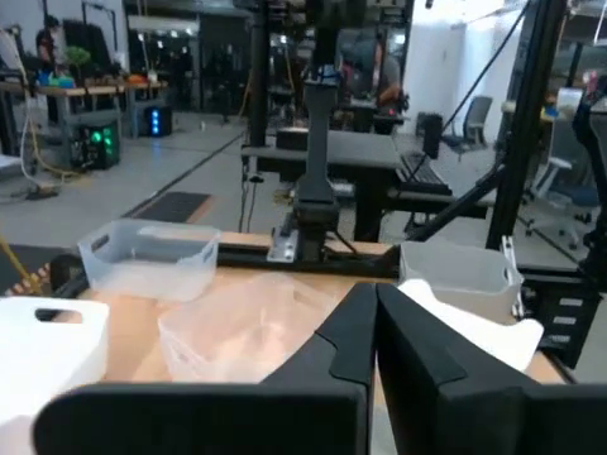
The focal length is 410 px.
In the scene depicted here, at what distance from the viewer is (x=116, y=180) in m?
4.302

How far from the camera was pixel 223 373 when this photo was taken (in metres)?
0.517

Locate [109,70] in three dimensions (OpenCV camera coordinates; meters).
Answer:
(-2.132, -1.738, 4.702)

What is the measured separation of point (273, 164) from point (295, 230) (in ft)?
1.256

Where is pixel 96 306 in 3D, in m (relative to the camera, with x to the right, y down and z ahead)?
(-0.242, 0.093, 0.500)

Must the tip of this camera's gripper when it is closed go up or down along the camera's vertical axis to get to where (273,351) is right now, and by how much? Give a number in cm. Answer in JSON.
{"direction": "down", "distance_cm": 15.0}

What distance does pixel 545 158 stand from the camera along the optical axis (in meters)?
3.466

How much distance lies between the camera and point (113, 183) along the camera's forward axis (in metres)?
4.154

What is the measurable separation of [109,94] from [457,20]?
398.0 centimetres

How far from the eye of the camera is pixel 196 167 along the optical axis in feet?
15.971

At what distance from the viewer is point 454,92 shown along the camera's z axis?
15.849 feet

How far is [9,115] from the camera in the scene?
4056mm

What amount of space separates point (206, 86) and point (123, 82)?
0.981 meters

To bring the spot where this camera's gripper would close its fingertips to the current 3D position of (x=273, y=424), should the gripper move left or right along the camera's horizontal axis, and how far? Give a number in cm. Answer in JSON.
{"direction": "left", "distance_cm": 2.2}

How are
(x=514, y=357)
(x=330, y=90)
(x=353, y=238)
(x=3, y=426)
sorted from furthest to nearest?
(x=353, y=238) → (x=330, y=90) → (x=514, y=357) → (x=3, y=426)

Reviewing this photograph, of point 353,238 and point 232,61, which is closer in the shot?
point 353,238

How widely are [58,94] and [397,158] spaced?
12.683ft

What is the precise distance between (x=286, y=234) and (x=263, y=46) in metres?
0.536

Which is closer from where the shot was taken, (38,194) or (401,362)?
(401,362)

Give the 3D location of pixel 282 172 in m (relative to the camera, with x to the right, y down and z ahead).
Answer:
(-0.059, -0.162, 1.219)

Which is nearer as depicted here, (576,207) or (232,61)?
(576,207)

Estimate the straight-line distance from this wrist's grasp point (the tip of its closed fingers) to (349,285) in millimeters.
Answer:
654

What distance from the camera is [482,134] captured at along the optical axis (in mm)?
4811

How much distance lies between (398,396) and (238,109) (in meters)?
5.610

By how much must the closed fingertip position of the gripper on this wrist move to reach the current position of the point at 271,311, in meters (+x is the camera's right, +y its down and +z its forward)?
(-0.069, 0.113, 0.547)

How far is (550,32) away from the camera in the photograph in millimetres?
630

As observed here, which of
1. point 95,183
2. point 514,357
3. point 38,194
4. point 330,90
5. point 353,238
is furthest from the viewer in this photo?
point 95,183
